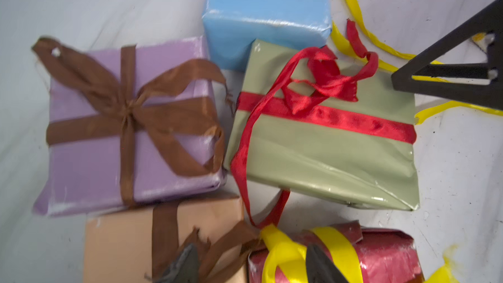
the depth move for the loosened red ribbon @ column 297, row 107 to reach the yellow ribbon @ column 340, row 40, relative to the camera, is farther
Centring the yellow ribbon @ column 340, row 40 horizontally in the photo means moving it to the left.
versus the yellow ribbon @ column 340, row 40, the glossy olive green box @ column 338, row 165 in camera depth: closer
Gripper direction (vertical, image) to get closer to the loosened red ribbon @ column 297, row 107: up.
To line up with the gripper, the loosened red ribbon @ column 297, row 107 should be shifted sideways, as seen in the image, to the left.
